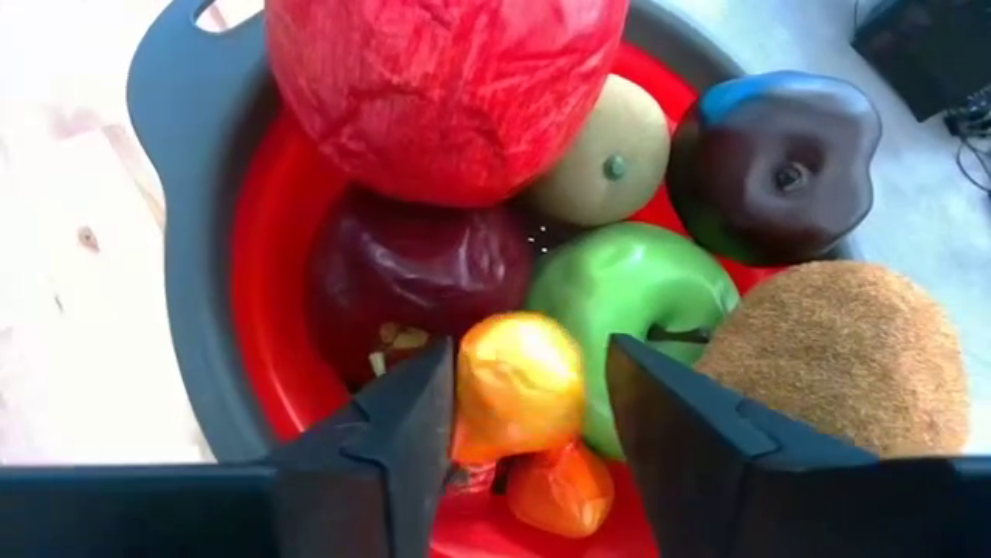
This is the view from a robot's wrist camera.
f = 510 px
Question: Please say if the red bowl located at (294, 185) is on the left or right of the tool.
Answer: left

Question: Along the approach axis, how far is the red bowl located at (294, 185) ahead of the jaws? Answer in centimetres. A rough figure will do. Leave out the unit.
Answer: 4

